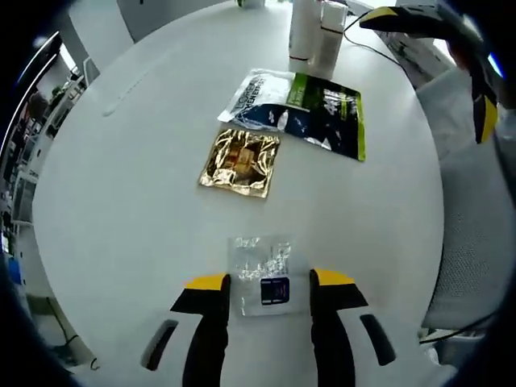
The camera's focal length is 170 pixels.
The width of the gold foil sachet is 0.062 m.
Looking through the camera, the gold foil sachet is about 0.154 m away.
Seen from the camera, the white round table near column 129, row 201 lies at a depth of 0.145 m.
